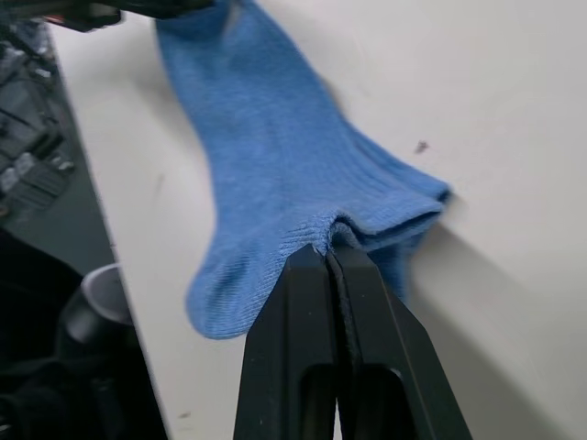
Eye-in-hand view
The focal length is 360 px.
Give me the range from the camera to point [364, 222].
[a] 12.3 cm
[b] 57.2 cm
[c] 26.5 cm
a
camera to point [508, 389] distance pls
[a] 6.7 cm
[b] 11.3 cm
b
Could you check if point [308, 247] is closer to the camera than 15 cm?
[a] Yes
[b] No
a
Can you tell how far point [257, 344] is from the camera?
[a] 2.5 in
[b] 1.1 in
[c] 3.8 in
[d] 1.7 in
a
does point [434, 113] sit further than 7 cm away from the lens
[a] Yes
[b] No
a
